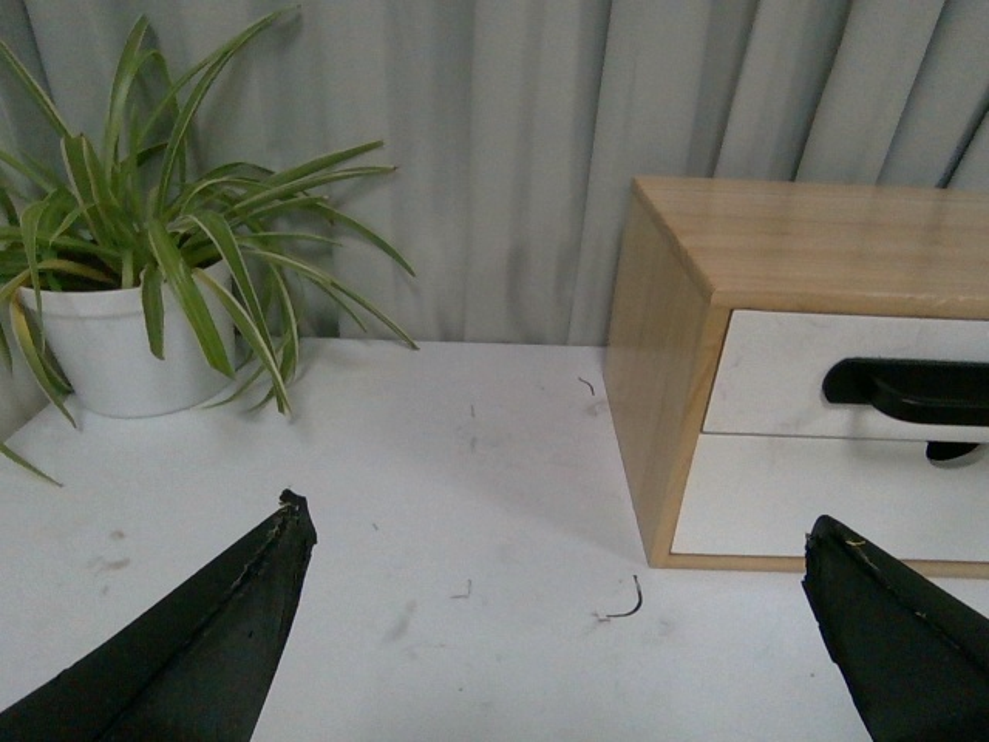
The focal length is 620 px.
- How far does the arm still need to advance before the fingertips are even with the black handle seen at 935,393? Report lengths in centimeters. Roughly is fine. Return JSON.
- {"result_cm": 20}
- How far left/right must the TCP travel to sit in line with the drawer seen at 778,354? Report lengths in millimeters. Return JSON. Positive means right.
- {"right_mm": 145}
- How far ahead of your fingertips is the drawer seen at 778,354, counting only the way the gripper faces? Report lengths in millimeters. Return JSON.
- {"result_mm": 217}
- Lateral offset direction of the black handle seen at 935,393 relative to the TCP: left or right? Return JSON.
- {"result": "right"}
